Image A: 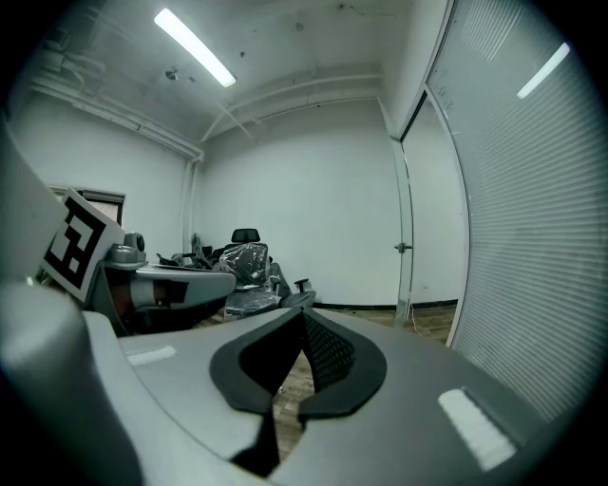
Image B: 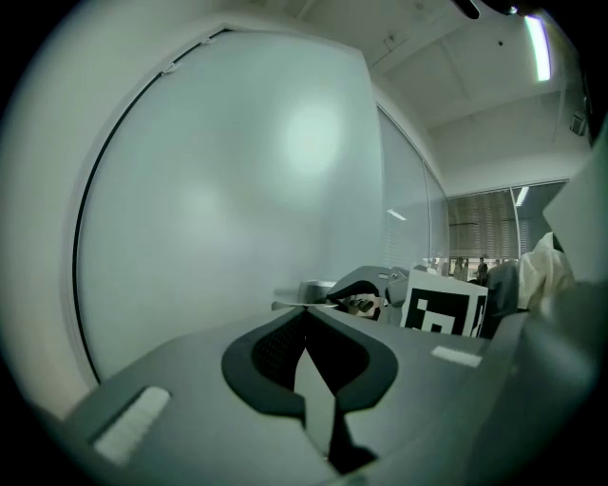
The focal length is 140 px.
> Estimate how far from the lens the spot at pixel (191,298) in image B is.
The depth is 0.31 m.
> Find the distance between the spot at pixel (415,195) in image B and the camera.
I'd say 0.94 m.
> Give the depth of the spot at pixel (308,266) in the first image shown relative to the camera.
1.86 m.
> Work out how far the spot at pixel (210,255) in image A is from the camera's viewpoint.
The camera is 2.24 m from the spot at pixel (210,255) in image A.
